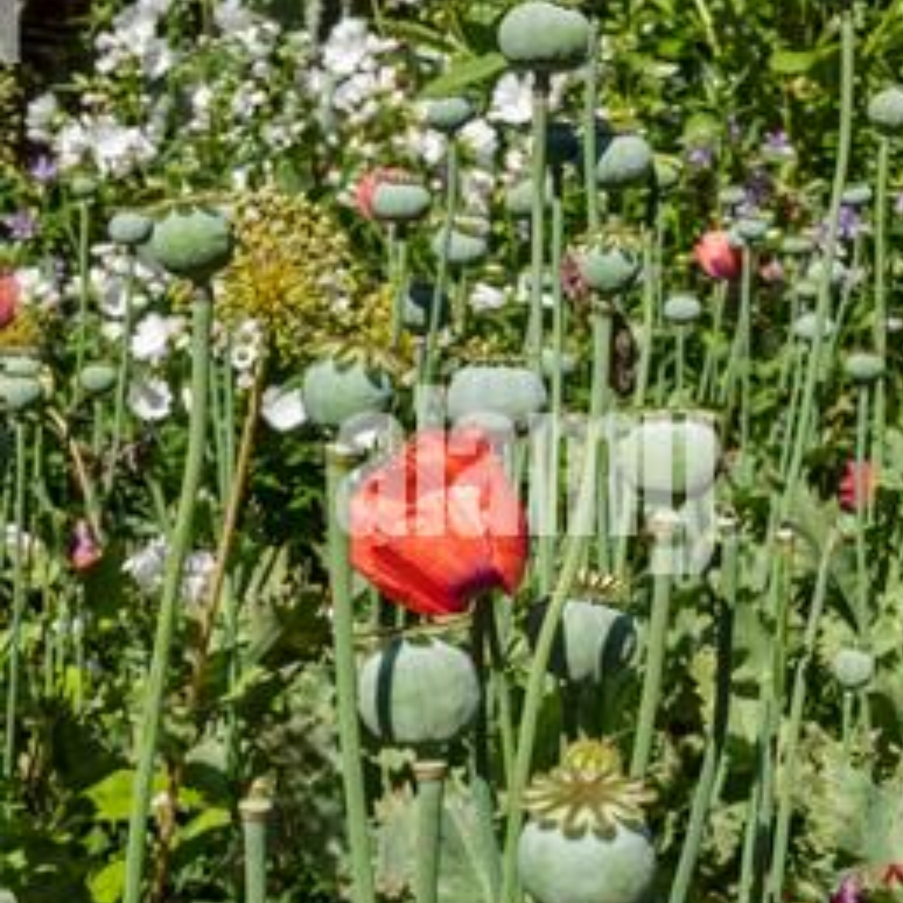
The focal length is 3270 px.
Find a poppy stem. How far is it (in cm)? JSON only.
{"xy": [145, 782], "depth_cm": 118.6}
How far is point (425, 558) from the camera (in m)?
1.247
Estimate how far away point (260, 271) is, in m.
1.846
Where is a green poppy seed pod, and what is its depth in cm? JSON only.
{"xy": [586, 869], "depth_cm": 112.3}
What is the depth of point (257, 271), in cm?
184.5
